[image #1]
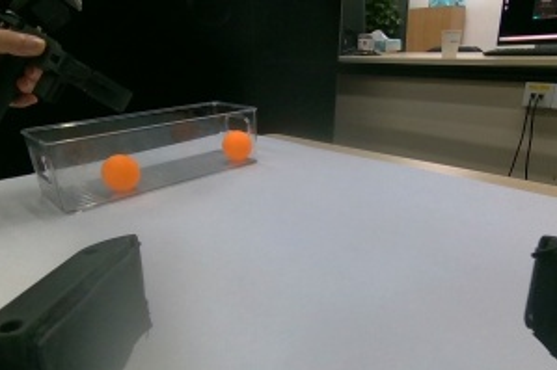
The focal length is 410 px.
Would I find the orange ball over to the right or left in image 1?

left

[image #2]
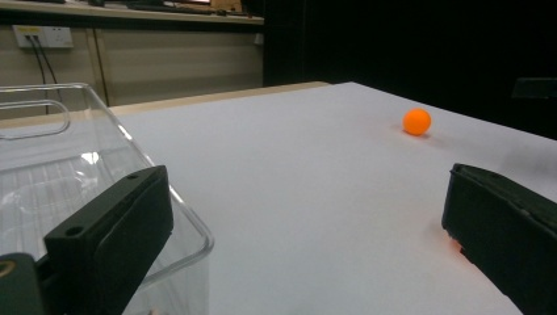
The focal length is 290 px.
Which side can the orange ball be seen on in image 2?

right

